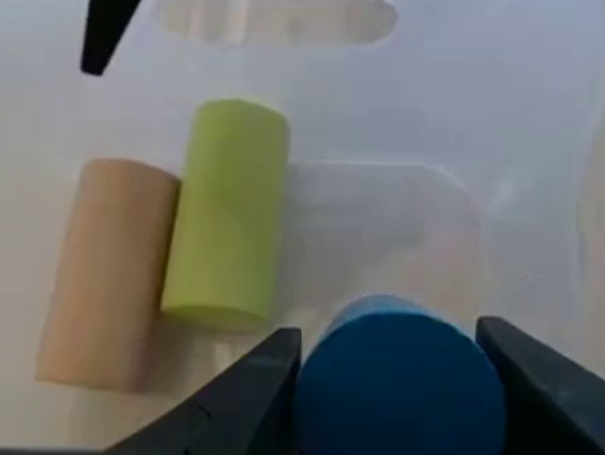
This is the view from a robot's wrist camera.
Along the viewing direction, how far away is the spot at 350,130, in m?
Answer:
Approximately 0.204 metres.
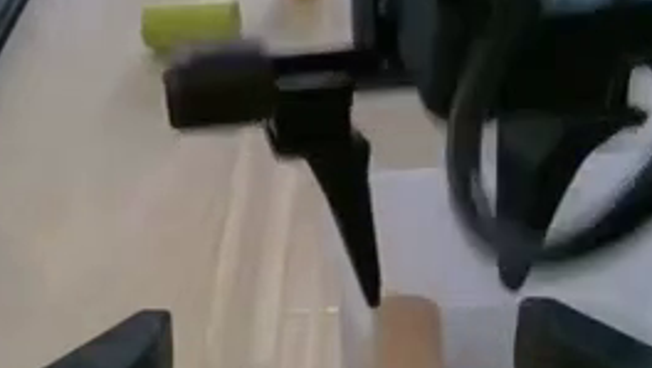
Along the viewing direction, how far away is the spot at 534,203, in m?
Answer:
Approximately 0.277 metres.
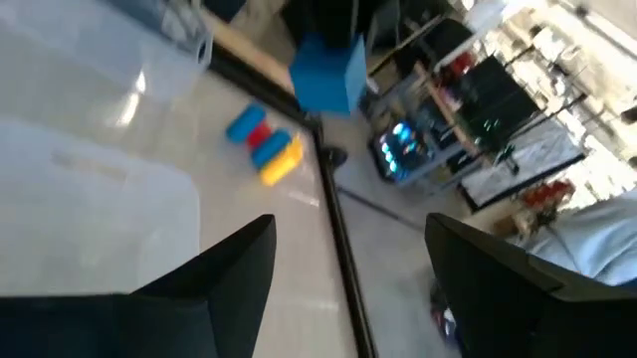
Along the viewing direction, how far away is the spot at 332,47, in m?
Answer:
Approximately 0.161 metres.
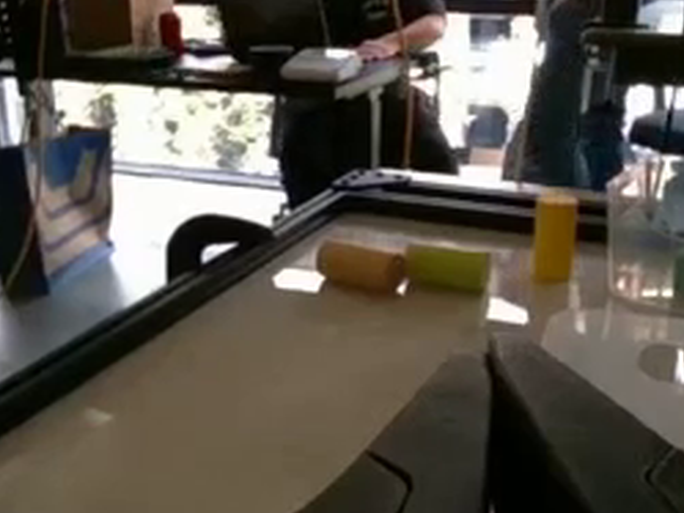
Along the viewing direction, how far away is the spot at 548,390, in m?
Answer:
Approximately 0.089 metres.
